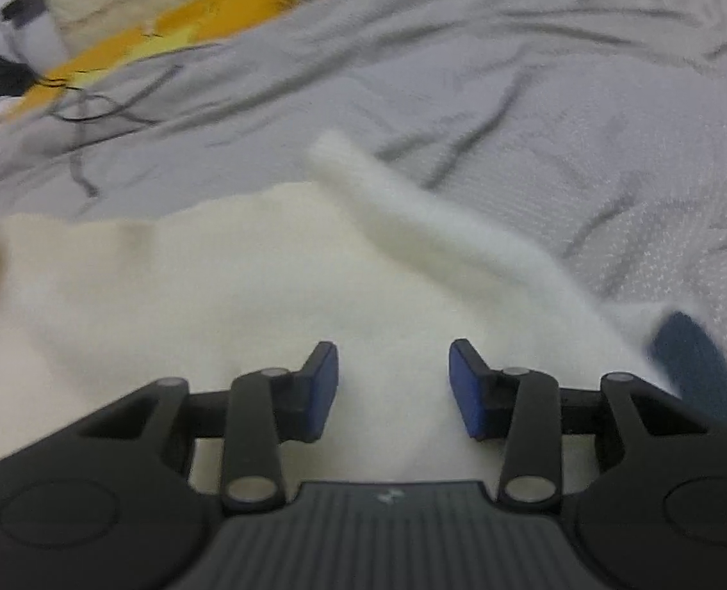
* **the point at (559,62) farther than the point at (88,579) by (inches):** 13
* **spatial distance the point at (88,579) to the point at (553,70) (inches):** 17
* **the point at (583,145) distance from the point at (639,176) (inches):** 2
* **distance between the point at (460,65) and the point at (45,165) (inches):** 23
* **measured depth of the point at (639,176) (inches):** 9
